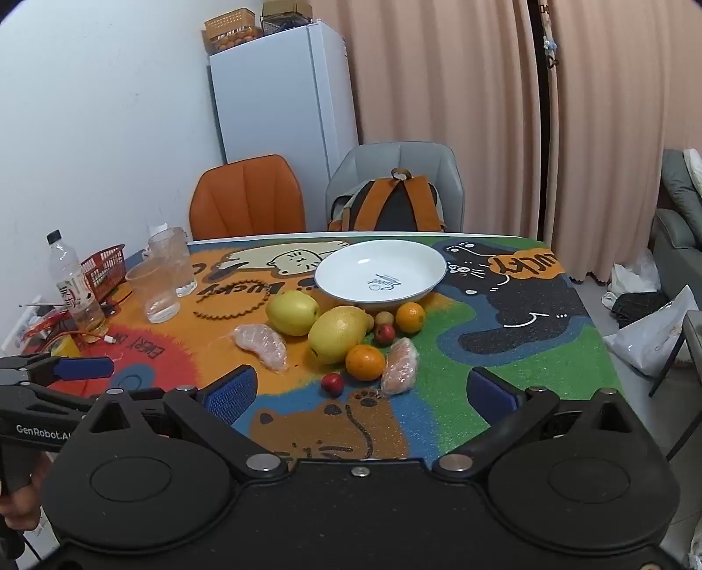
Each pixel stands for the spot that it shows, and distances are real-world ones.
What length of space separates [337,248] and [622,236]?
1842 millimetres

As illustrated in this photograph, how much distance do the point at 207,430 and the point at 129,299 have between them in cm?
72.8

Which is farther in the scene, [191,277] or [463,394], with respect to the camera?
[191,277]

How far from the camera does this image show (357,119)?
157.2 centimetres

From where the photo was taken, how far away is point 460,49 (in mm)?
1245

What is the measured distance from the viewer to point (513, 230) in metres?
1.661

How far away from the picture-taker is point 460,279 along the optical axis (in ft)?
1.723

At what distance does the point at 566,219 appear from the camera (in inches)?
60.27

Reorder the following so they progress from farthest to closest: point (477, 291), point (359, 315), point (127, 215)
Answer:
point (127, 215), point (477, 291), point (359, 315)

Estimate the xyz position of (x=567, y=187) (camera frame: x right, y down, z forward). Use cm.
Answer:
(110.8, -54.1, 143.7)

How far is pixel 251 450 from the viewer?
0.058 metres

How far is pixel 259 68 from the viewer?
1085 millimetres

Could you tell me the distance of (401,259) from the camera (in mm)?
569

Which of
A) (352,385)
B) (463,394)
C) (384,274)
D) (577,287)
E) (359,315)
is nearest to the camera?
(463,394)

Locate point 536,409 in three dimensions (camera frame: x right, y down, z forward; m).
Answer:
(0.046, 0.031, 0.072)

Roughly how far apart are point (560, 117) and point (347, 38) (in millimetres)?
1175

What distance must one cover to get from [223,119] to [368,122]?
2.442 ft

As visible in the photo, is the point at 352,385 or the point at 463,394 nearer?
the point at 463,394

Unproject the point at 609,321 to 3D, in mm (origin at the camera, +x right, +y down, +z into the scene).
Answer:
(1349, 174, 1389)

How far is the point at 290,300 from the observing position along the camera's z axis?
1.393 ft

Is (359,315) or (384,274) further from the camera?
(384,274)

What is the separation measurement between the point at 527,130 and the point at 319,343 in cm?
161.1

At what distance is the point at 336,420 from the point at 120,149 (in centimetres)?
109.0
